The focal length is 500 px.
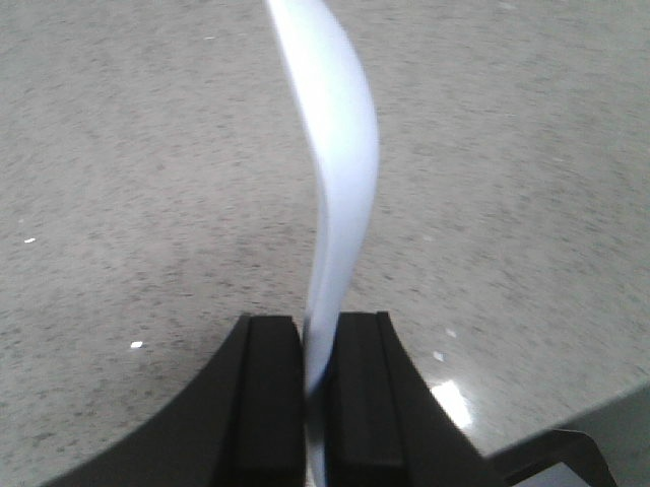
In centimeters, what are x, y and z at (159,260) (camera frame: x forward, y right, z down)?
(31.3, -9.5, 2.3)

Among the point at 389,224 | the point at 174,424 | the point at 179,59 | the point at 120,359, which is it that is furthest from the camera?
the point at 179,59

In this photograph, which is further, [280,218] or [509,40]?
[509,40]

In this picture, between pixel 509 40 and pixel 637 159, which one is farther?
pixel 509 40

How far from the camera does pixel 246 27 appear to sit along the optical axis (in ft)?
1.21

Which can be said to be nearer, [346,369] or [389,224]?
[346,369]

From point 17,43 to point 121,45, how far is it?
73mm

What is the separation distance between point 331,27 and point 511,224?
0.867ft

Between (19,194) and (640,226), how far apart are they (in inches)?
15.88

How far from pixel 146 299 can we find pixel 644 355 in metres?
0.30

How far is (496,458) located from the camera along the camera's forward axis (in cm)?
28.4

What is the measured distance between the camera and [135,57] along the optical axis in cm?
35.9

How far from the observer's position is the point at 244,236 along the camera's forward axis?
320 mm

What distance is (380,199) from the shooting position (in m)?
0.33

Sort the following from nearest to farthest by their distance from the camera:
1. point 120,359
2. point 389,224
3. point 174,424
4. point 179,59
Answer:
point 174,424 → point 120,359 → point 389,224 → point 179,59

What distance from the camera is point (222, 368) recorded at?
0.289ft

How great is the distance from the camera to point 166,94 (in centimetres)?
35.0

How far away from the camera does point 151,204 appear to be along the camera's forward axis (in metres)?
0.32

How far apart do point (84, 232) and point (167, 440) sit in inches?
10.97

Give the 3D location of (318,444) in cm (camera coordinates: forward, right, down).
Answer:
(9.5, 0.1, 4.2)

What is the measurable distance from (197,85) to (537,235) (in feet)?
0.82

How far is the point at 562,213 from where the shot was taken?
13.10 inches

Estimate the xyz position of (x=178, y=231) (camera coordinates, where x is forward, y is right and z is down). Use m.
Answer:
(0.319, -0.086, 0.006)
